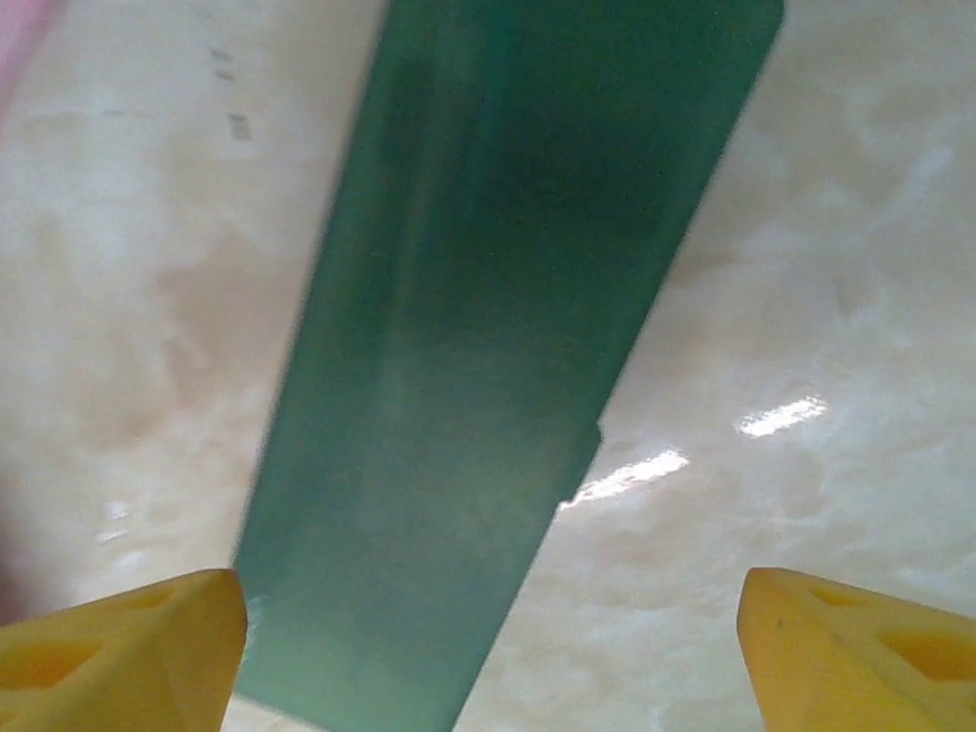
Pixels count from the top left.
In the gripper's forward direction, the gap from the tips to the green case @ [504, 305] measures 0.050m.
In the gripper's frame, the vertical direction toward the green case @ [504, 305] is up.
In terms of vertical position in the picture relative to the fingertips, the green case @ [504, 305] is further up.
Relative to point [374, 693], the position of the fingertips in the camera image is higher.
